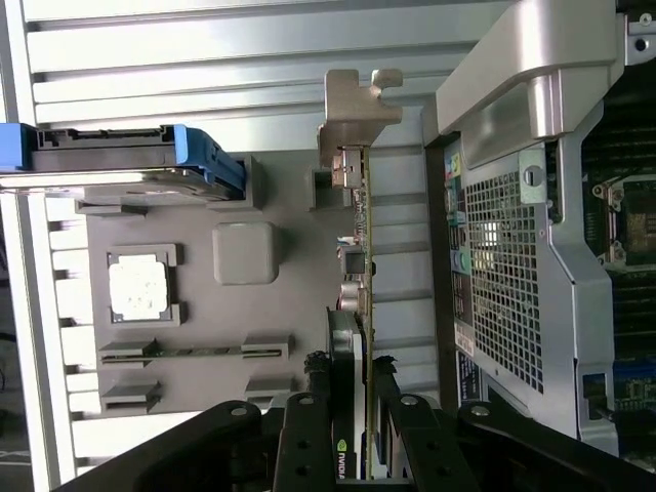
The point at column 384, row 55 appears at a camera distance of 32.5 cm.
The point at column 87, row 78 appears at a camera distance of 32.6 cm.
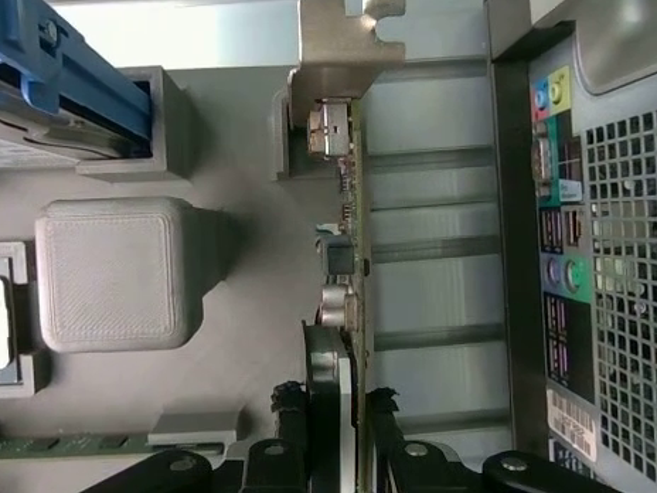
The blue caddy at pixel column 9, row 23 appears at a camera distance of 9.3 cm.
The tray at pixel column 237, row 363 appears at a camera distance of 24.5 cm.
